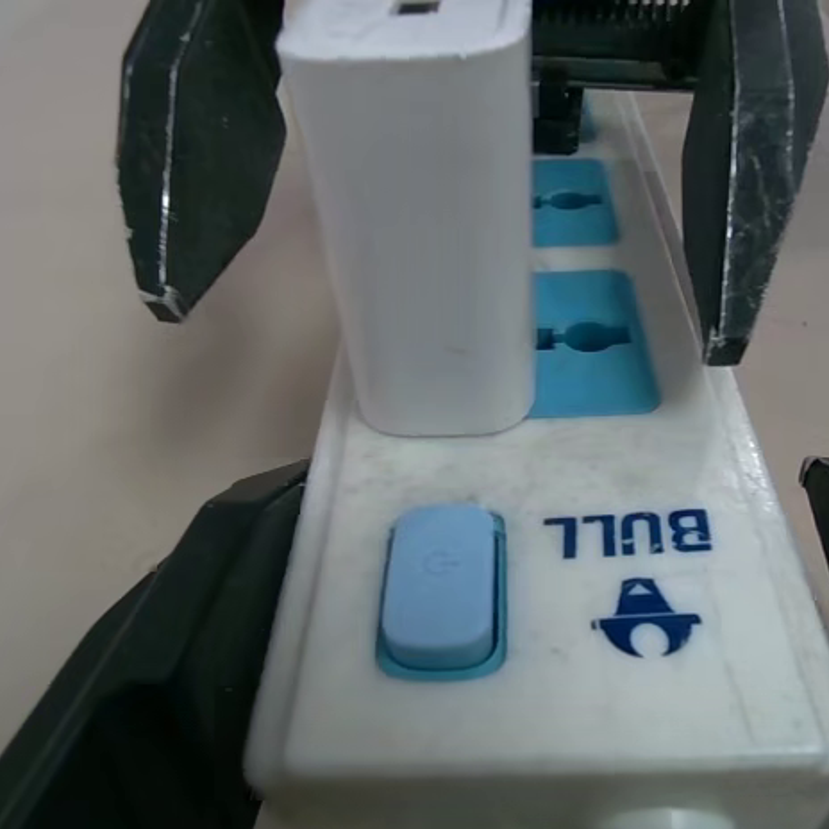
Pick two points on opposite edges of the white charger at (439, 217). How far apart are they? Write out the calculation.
Real size ≈ 2.1 cm
Edge pixels: (319, 219), (530, 217)
Size in pixels = √((530 - 319)² + (219 - 217)²) = 211 px
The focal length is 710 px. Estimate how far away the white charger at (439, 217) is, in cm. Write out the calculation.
Depth = focal length · real size / size in pixels = 710 · 2.1 / 211 = 7.1 cm
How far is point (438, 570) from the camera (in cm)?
7.0
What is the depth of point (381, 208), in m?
0.067
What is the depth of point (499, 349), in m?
0.079
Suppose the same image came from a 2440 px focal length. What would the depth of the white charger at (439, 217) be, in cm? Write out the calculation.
Depth = focal length · real size / size in pixels = 2440 · 2.1 / 211 = 24.3 cm
